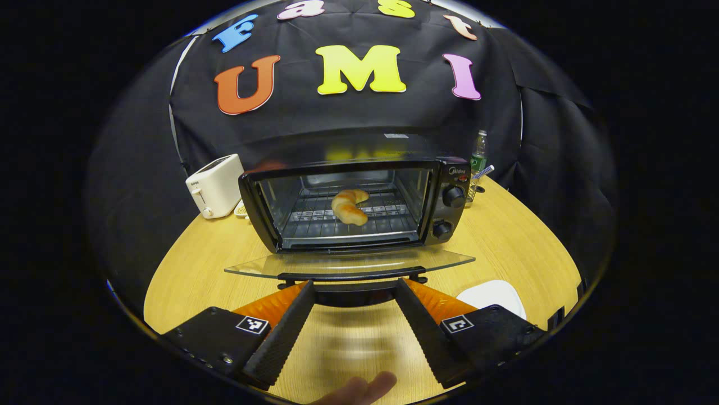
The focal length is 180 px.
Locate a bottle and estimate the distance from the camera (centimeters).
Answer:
(478,158), 45.6 centimeters

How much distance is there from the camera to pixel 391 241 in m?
0.287

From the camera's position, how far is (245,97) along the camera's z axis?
0.456m

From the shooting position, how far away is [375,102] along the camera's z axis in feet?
1.749

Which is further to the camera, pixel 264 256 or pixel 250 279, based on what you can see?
pixel 264 256

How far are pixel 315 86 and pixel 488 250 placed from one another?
728 millimetres

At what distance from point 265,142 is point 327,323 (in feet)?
2.174

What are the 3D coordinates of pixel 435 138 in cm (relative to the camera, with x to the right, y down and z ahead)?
(31.5, -30.5, 61.5)

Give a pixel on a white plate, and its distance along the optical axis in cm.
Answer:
(494, 295), 18.4 cm

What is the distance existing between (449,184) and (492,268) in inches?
7.96

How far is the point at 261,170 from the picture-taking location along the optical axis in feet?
0.663

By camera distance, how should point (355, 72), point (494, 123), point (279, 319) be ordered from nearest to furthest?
1. point (279, 319)
2. point (355, 72)
3. point (494, 123)

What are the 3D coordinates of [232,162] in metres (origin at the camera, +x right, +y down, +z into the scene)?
(-0.383, -0.154, 0.447)

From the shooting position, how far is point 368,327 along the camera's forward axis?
0.185 metres

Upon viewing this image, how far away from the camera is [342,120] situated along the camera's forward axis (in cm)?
56.2

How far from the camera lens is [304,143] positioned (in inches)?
23.38

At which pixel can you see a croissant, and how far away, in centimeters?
(349, 206), 28.9 centimeters

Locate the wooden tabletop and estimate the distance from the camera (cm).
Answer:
(506, 236), 29.3 cm

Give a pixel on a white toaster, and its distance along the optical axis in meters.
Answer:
(214,185), 0.362 meters

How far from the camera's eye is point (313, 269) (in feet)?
0.909

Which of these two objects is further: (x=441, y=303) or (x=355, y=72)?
(x=355, y=72)

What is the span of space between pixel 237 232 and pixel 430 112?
2.525 feet
